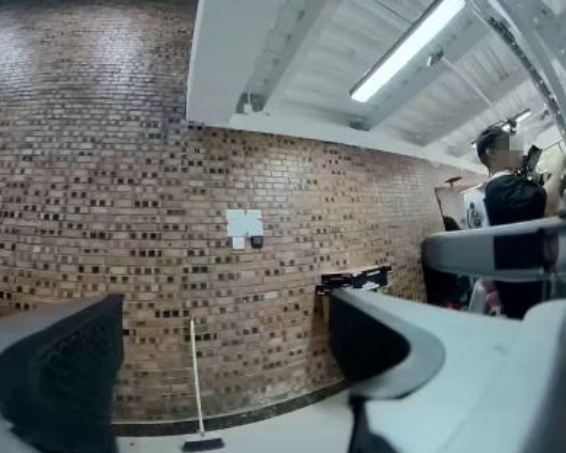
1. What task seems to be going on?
The gripper may be about to grasp the broom, though the task isn't certain.
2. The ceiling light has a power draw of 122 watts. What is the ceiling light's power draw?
The ceiling light's power draw is 122 watts.
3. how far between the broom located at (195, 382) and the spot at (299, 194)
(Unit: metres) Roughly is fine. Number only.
1.6
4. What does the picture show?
A wide-angle view from between gripper jaws shows a patterned brick wall with a long-handled broom leaning on it, and a person in dark clothing off to the right.
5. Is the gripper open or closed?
It is open.
